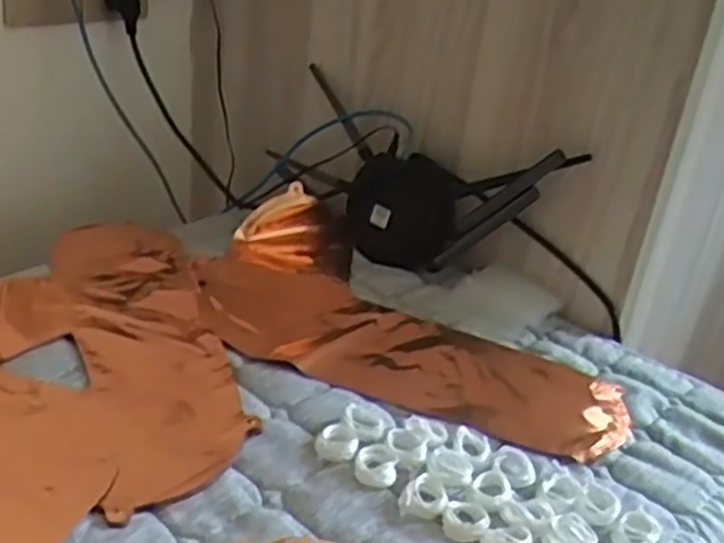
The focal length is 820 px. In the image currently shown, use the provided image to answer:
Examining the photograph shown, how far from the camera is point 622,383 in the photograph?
67.6 cm

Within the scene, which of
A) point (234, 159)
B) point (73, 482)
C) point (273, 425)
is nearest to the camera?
point (73, 482)

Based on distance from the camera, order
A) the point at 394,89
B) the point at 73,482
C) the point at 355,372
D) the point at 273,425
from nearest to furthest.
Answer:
the point at 73,482, the point at 273,425, the point at 355,372, the point at 394,89

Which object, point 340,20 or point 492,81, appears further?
point 340,20

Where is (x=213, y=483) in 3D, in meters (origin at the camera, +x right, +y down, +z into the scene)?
(-0.095, 0.136, 0.526)

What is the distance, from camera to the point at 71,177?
85.2 cm

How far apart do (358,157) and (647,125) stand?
292 millimetres

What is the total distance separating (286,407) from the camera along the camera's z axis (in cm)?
60.6

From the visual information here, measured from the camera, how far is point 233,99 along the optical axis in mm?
967

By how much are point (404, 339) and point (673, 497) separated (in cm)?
25.5

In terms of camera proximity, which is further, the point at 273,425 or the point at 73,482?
the point at 273,425

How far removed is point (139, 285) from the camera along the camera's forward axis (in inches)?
28.32

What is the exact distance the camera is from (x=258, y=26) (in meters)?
0.92

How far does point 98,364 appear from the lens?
2.033 feet

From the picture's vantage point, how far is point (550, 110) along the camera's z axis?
0.72 m

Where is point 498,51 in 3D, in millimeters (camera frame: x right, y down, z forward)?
(122, -197, 738)

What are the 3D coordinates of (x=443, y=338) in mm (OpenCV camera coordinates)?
(72, 59, 728)

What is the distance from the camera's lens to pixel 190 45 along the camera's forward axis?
994 millimetres

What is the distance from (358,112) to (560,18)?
240mm

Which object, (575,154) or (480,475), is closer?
(480,475)

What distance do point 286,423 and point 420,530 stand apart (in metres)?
0.13

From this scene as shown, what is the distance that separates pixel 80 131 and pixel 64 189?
6.3 centimetres

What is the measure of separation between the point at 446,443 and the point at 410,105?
14.72 inches
